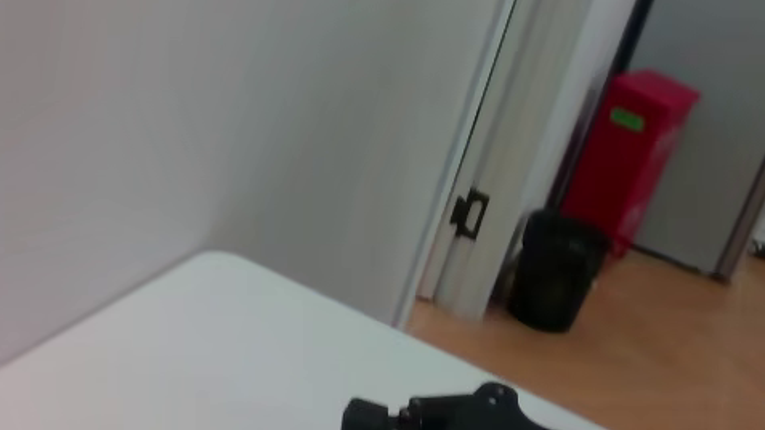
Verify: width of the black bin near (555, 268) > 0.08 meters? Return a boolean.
True
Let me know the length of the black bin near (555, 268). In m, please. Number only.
0.29
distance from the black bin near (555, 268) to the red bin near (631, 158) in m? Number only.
0.50
